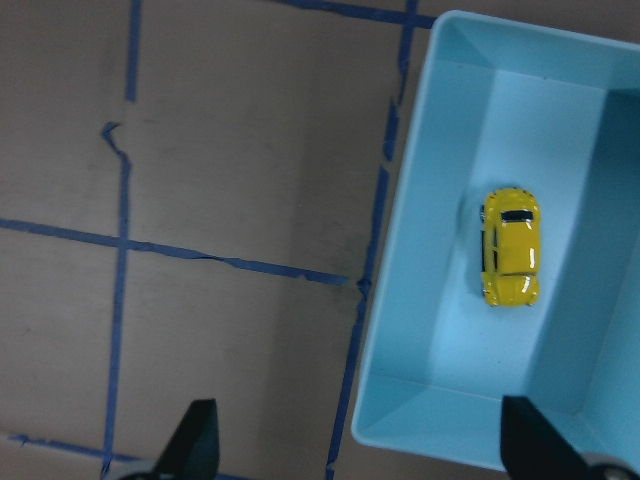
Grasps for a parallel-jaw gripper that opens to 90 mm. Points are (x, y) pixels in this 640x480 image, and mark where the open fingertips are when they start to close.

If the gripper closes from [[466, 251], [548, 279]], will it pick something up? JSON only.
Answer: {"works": true}

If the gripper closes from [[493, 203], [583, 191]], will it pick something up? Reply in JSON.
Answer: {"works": false, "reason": "finger_hits_object"}

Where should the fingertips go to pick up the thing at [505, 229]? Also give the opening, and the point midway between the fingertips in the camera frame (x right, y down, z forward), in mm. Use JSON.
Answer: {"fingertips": [[469, 248], [542, 243]], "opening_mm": 64, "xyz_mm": [160, 8, 411]}

